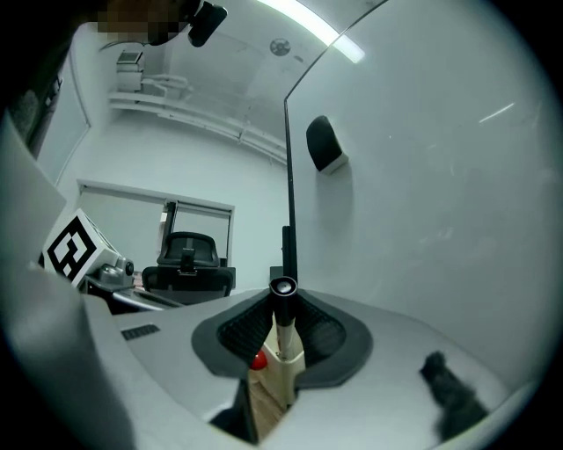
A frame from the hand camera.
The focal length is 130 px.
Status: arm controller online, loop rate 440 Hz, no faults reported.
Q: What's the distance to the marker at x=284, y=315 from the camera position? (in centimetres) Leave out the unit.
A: 9.3
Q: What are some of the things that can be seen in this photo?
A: There is an office chair, a white board with a dark eraser-like block on it, a cube with a black-and-white pattern, and a pair of dark gripper fingers holding a pen-like object.
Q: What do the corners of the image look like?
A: Dark, with a rounded fisheye vignette.
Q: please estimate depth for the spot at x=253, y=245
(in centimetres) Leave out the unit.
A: 175.7
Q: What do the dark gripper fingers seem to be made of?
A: They seem to be made of black plastic or rubber.
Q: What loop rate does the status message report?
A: The reported loop rate is 440 Hz.
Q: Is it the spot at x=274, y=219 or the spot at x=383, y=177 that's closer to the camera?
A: spot at x=383, y=177
